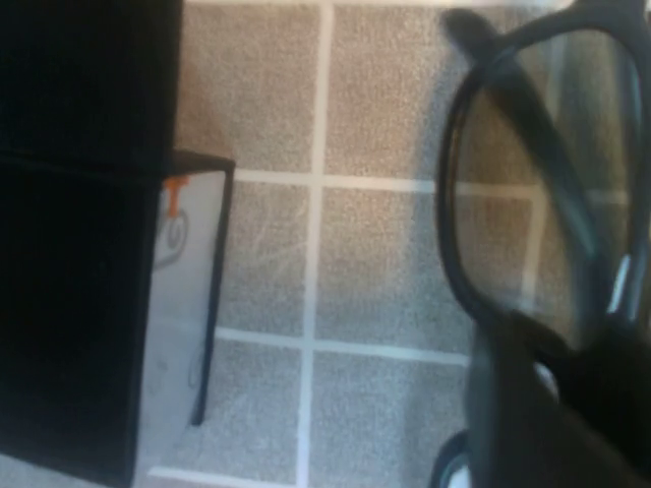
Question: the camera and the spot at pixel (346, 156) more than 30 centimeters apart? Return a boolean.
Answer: false

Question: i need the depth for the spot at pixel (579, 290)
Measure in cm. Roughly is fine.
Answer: 14 centimeters

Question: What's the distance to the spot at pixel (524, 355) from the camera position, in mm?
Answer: 90 millimeters

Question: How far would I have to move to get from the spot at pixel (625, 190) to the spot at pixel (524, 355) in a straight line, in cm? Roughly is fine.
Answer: 6 centimeters

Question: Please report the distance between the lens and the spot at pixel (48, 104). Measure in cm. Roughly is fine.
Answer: 12 centimeters

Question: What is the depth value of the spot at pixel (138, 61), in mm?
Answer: 115 millimeters

